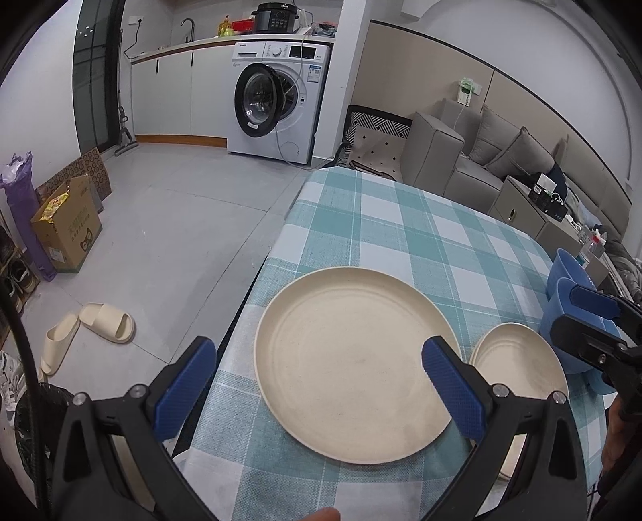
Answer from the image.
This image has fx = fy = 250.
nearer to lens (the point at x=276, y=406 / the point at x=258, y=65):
The point at x=276, y=406.
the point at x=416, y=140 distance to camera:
139.6 centimetres.
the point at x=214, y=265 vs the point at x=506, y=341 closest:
The point at x=506, y=341.
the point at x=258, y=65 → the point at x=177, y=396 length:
152.2 centimetres.
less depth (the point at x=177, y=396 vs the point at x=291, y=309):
The point at x=177, y=396.
